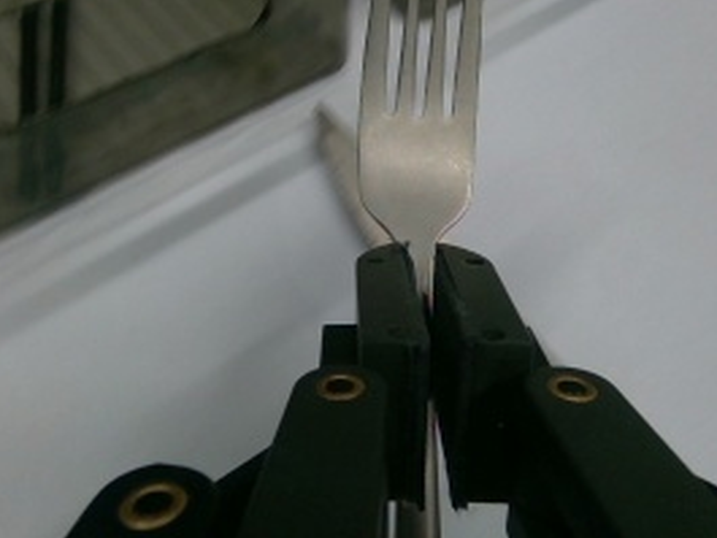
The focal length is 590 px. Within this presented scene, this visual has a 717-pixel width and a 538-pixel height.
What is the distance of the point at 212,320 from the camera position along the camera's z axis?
16.2 centimetres

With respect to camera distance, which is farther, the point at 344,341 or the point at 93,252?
the point at 93,252

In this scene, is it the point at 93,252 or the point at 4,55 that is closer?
the point at 4,55

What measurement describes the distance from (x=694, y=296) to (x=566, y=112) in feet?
0.25

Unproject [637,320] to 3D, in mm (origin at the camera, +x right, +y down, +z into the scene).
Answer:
(79, 15, 165)

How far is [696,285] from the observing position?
0.563 ft

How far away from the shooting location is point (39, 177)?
16.4 centimetres

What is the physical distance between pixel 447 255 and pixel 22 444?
0.377ft

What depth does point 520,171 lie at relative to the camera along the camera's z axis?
19.2 centimetres

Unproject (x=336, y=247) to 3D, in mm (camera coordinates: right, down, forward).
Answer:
(-6, -6, 175)

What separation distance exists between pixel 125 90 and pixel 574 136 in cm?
14.4

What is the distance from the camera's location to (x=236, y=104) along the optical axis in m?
0.19

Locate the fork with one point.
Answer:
[418,136]

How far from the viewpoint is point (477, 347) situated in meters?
0.07

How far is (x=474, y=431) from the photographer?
0.08m

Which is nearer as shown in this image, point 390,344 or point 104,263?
point 390,344

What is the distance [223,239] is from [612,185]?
12.6 cm

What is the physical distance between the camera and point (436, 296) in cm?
9.6
